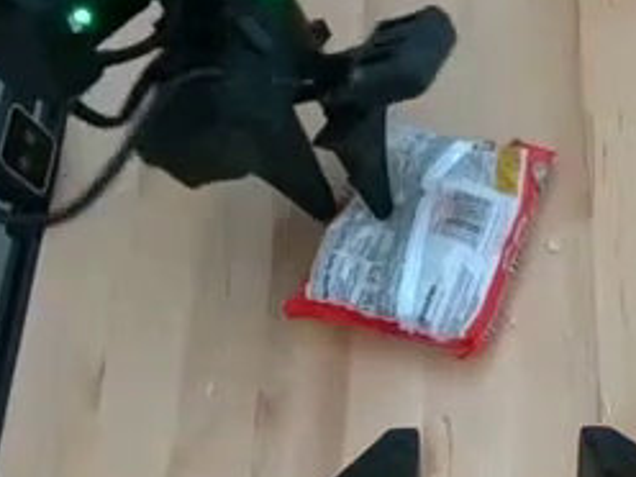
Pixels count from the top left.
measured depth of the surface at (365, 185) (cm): 45.1
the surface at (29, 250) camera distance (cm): 54.1
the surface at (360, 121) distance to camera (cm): 42.2
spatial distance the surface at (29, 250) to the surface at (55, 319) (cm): 5.3
